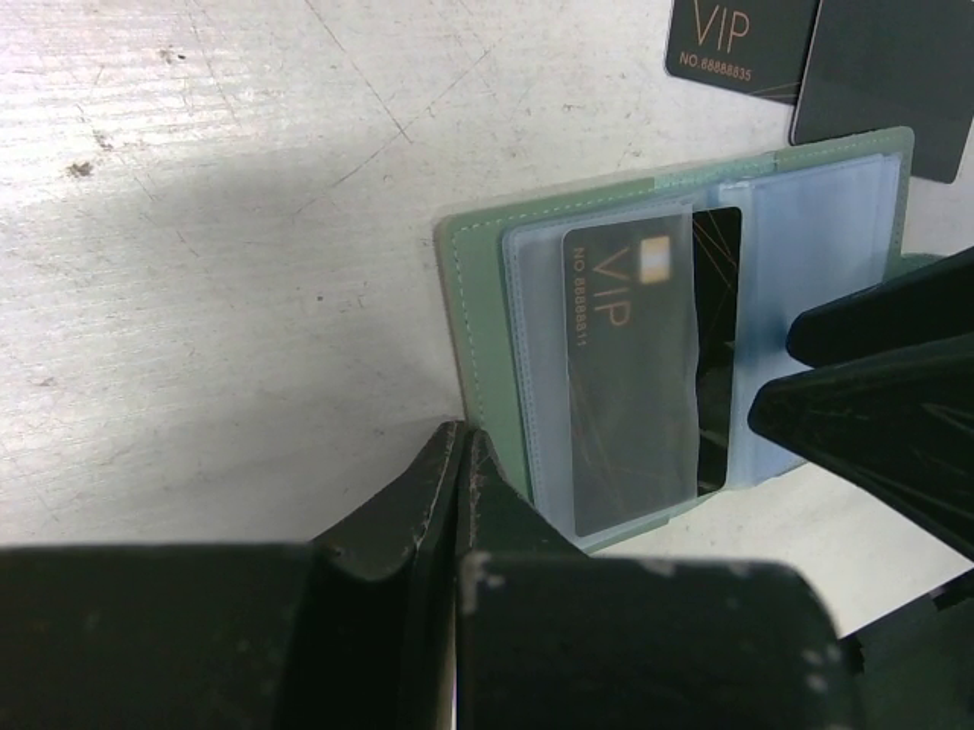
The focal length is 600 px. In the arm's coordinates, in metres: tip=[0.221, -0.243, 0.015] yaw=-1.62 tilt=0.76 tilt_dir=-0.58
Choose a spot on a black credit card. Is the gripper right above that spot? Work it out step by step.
Black credit card: at (630, 282)
Going straight down, the gripper lands at: (457, 435)
Offset right in the picture ≈ 0.044 m
Offset up in the picture ≈ 0.038 m
Picture right, in the arm's axes = (cos(yaw), sin(yaw)) = (cos(-1.62), sin(-1.62)) = (-0.049, -0.999)
Picture up, in the arm's axes = (-sin(yaw), cos(yaw)) = (0.999, -0.049)
Move = offset right * picture right + offset up * picture up = 0.044 * (-0.049, -0.999) + 0.038 * (0.999, -0.049) = (0.036, -0.046) m
Goal = tip + move = (0.221, -0.243) + (0.036, -0.046) = (0.257, -0.289) m
Distance to move = sqrt(0.036^2 + (-0.046)^2) = 0.058 m
Lined up (within 0.02 m)? 0.058 >= 0.02, so no
